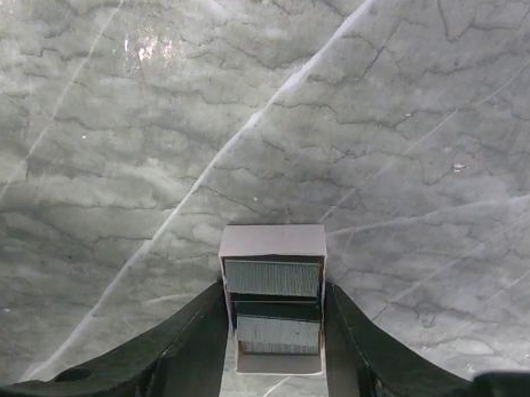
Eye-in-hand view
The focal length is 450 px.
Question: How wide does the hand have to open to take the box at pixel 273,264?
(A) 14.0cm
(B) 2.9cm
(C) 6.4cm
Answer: B

